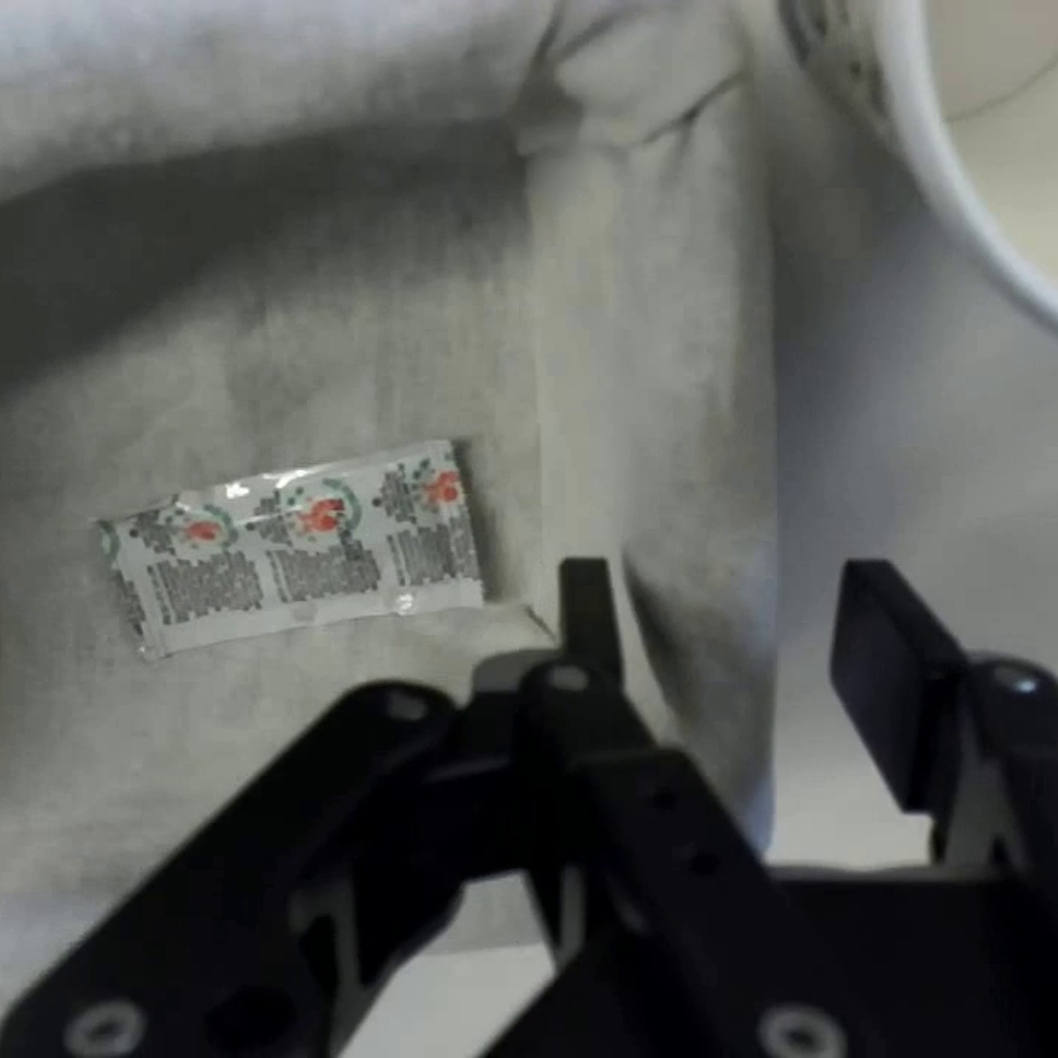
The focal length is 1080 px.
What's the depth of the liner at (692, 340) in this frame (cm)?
Close to 13 centimeters.
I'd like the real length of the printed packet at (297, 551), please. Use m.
Best guess, 0.07 meters.
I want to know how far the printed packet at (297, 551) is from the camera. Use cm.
Estimated at 22 centimeters.
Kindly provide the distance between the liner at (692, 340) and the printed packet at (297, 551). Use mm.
About 112 millimeters, straight-line.
